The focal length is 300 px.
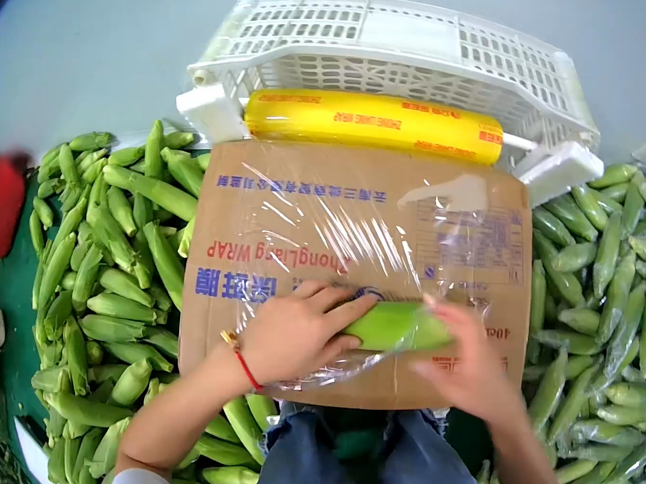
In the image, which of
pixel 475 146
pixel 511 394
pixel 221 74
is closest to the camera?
pixel 511 394

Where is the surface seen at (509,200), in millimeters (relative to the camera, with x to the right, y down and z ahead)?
(274, -65, 373)

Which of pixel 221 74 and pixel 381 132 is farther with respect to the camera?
pixel 381 132

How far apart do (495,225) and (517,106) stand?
25.8cm

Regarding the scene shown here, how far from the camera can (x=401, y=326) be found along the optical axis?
0.308m

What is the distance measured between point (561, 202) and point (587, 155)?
1.339ft

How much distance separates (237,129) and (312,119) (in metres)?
0.115

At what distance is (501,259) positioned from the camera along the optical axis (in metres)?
0.359

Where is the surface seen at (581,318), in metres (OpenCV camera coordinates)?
(0.560, 0.168, 0.444)

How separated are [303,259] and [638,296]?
2.414 feet

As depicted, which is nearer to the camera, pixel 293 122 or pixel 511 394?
pixel 511 394

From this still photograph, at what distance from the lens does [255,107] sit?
0.429 m

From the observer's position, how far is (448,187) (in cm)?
37.5

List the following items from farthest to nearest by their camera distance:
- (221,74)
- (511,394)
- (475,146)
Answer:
(475,146), (221,74), (511,394)

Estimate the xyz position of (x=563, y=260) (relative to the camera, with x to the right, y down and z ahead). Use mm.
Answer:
(499, 36, 467)

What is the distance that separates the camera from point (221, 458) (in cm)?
46.6

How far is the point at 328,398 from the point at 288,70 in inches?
20.34

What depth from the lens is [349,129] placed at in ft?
1.375

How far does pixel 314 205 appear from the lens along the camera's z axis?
383mm

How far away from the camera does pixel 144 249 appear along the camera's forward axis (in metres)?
0.583

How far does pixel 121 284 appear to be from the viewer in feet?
1.937

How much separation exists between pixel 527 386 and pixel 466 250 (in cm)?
45.8

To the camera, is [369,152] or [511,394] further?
[369,152]
